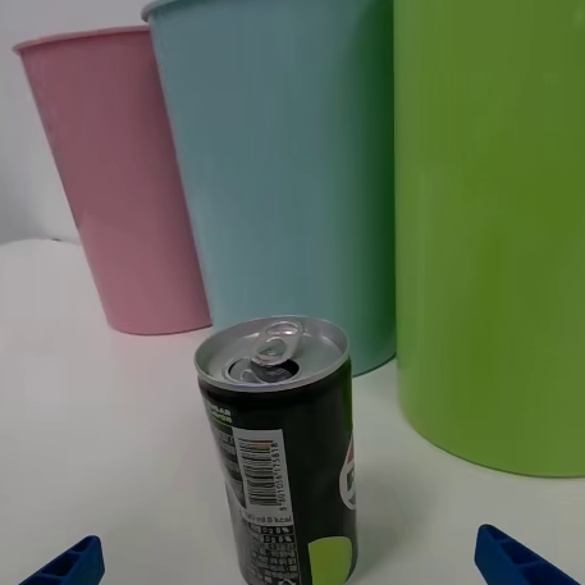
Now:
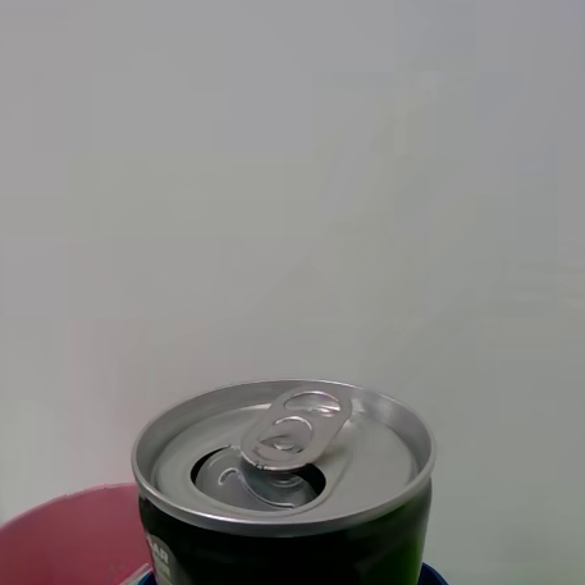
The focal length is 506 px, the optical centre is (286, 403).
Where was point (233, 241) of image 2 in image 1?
out of view
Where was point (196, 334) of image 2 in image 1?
out of view
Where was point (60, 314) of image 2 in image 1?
out of view
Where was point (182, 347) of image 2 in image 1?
out of view
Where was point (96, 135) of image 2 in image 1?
out of view
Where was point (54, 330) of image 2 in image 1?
out of view
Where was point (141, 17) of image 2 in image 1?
out of view
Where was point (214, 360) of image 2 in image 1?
out of view
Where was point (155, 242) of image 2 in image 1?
out of view
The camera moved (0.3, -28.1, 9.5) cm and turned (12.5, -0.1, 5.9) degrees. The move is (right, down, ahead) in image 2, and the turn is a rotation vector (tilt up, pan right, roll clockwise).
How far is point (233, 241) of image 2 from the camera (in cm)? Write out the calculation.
In image 1: out of view, so can't triangulate
Estimated depth ≈ 27.7 cm
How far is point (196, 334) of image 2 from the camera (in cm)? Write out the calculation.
In image 1: out of view, so can't triangulate
Estimated depth ≈ 32.2 cm
